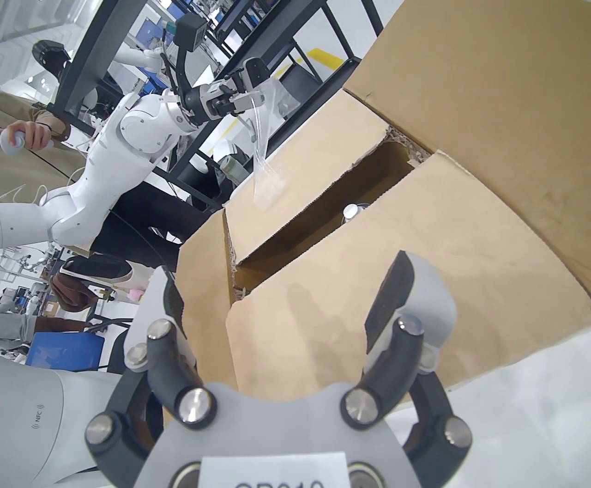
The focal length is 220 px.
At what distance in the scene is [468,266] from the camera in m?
0.120

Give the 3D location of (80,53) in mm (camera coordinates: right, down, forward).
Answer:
(-503, -448, 477)

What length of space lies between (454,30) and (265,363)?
30.9cm

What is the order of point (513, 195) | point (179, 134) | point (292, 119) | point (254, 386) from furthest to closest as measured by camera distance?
1. point (292, 119)
2. point (179, 134)
3. point (254, 386)
4. point (513, 195)

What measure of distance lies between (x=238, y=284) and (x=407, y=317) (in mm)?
220

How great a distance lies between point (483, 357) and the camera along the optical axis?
10.7 centimetres

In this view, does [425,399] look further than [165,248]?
No

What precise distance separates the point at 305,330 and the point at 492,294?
0.116 meters

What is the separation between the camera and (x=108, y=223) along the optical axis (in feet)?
2.369

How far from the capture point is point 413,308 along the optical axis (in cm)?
7.6

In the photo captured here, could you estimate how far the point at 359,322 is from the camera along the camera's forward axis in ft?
0.479

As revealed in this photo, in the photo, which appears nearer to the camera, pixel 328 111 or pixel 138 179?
pixel 328 111

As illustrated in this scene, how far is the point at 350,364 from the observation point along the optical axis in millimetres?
142

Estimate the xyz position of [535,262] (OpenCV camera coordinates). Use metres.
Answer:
(0.122, 0.011, 0.103)

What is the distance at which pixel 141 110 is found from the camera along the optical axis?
1.246ft

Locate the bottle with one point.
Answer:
(352, 212)

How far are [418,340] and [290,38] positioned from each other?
74.7 cm

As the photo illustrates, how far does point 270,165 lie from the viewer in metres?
0.309
